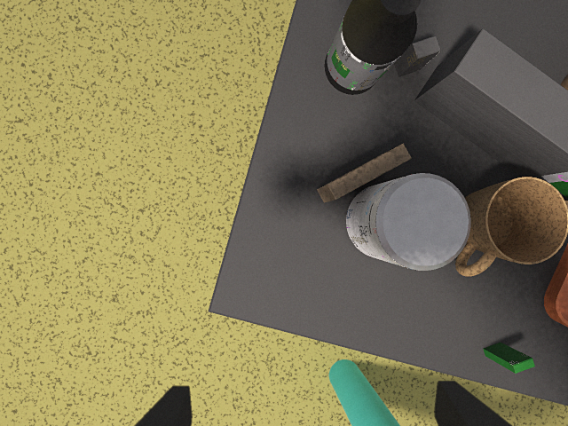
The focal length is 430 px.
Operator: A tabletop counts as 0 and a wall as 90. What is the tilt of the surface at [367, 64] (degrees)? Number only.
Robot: 90
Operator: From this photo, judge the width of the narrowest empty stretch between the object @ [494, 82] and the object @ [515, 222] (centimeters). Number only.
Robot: 2.2
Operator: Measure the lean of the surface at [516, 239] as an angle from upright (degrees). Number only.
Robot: 7
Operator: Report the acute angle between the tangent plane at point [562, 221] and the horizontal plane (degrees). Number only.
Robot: 87
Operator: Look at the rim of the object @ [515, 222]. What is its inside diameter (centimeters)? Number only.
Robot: 7.2
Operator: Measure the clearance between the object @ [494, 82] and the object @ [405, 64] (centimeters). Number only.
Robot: 1.3
